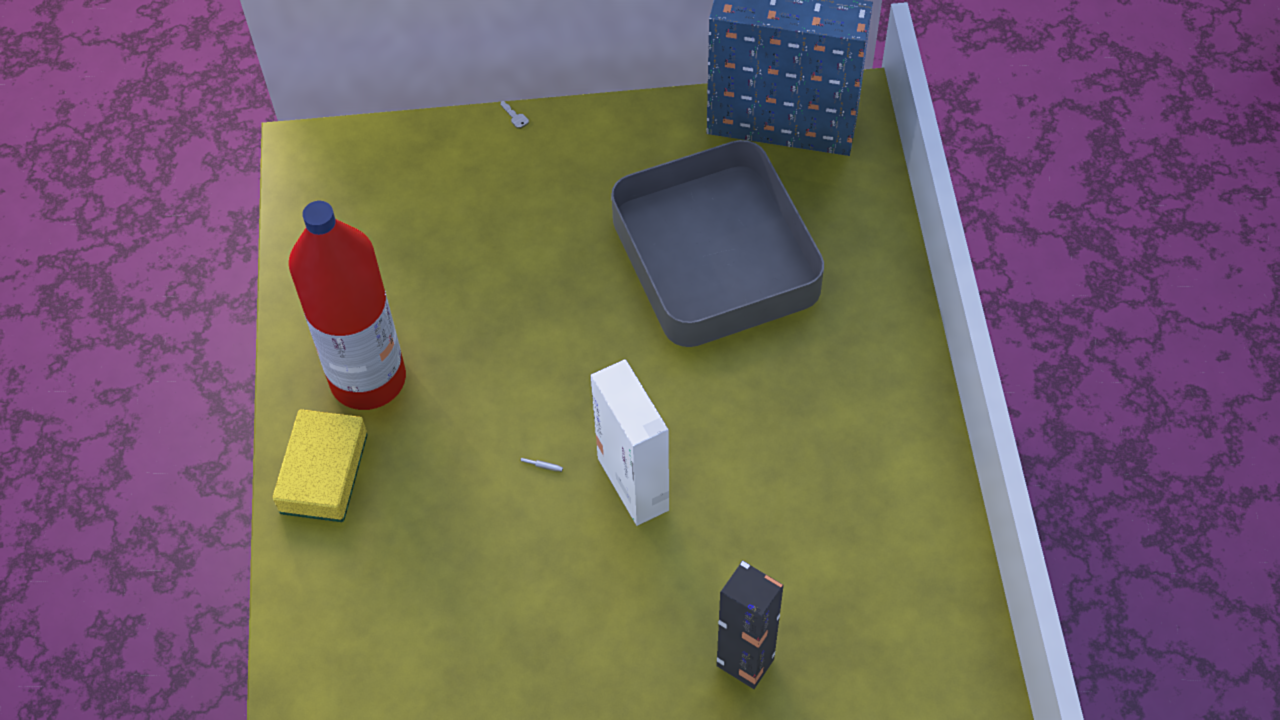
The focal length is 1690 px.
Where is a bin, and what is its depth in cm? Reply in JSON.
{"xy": [716, 243], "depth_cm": 201.1}
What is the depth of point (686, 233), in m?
2.019
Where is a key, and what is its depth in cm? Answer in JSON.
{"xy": [516, 118], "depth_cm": 211.6}
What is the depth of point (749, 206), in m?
2.038
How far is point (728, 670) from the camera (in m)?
1.723
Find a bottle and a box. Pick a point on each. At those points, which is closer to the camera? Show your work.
Bottle: at (347, 310), depth ≈ 173.5 cm
Box: at (787, 71), depth ≈ 197.3 cm
Depths: 173.5 < 197.3
Closer to the camera: bottle
